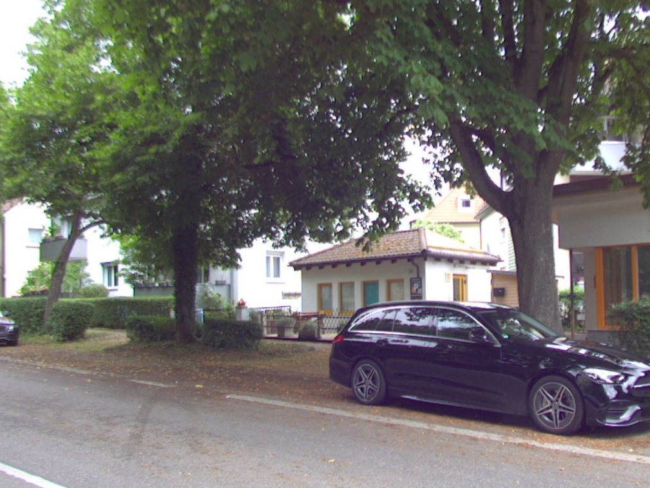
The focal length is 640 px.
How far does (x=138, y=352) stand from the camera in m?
17.9

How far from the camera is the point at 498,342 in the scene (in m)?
7.19

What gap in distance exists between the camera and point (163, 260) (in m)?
17.5

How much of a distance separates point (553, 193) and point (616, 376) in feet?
14.5

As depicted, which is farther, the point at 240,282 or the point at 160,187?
the point at 240,282

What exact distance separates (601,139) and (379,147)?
406 cm

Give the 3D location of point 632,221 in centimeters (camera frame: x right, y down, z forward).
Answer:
(705, -53, 1407)

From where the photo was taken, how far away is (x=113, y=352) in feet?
61.5

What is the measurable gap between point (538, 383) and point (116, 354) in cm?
1413

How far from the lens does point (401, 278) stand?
21.9 m

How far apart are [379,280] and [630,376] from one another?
16.2 meters

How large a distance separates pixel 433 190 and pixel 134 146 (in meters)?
7.18

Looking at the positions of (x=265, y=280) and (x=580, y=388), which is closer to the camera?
(x=580, y=388)

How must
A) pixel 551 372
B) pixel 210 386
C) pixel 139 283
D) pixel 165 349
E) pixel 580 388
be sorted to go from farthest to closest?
pixel 139 283 → pixel 165 349 → pixel 210 386 → pixel 551 372 → pixel 580 388

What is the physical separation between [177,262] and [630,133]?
11882mm

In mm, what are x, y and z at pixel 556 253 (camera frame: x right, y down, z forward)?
(3852, 137, 10306)

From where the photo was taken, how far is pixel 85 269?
38.0 meters

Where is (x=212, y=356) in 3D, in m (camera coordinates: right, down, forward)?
(-2.67, 2.66, 15.87)

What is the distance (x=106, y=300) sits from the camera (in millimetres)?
29765

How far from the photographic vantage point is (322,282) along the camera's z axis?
2468 centimetres

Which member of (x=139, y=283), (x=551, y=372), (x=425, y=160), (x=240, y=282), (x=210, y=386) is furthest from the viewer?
(x=139, y=283)

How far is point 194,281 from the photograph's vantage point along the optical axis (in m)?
18.0
